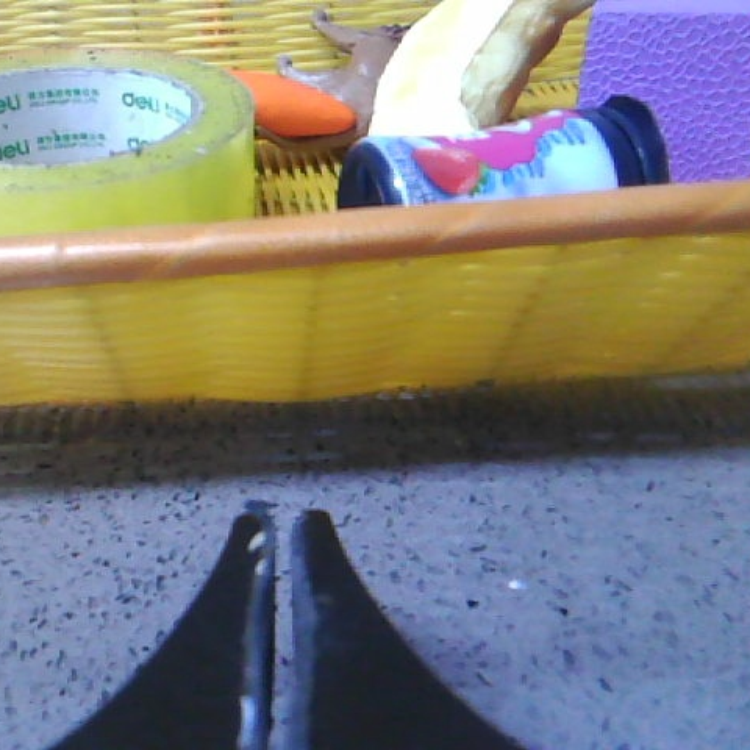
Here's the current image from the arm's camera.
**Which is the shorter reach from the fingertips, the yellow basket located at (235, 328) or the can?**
the yellow basket

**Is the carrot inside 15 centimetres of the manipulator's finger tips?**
no

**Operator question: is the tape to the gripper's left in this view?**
yes

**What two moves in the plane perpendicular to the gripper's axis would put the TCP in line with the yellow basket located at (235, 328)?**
left 0.8 centimetres; up 2.3 centimetres

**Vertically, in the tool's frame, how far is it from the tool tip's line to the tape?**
up 4.8 centimetres

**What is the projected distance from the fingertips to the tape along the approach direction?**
approx. 17.3 centimetres

